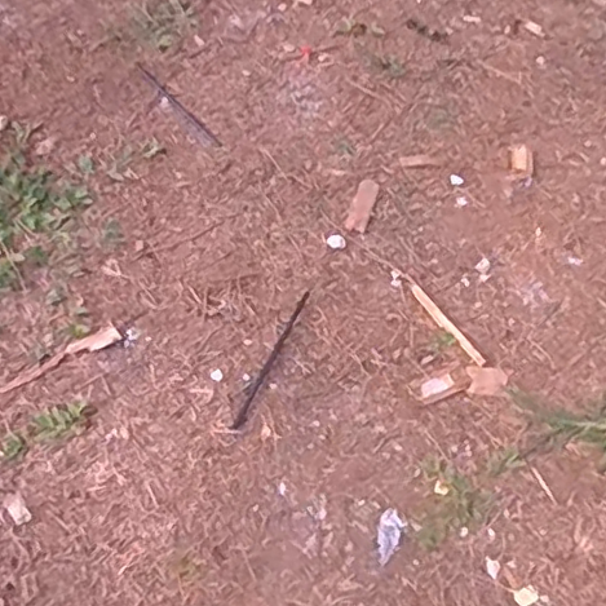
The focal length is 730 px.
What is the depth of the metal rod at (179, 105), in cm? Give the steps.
Opposite edges: (137, 66), (219, 147)
True size ≈ 15.6 cm
Size in the image = √((219 − 137)² + (147 − 66)²) = 115 px
Distance from the camera = focal length × true size / size in the image = 730 × 15.6 / 115 = 99.0 cm
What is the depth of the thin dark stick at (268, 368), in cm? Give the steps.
Opposite edges: (304, 292), (233, 430)
True size ≈ 17.1 cm
Size in the image = √((304 − 233)² + (430 − 292)²) = 155 px
Distance from the camera = focal length × true size / size in the image = 730 × 17.1 / 155 = 80.5 cm
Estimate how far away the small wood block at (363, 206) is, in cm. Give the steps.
Opposite edges: (372, 179), (352, 232)
True size ≈ 7.1 cm
Size in the image = √((372 − 352)² + (232 − 179)²) = 57 px
Distance from the camera = focal length × true size / size in the image = 730 × 7.1 / 57 = 90.9 cm
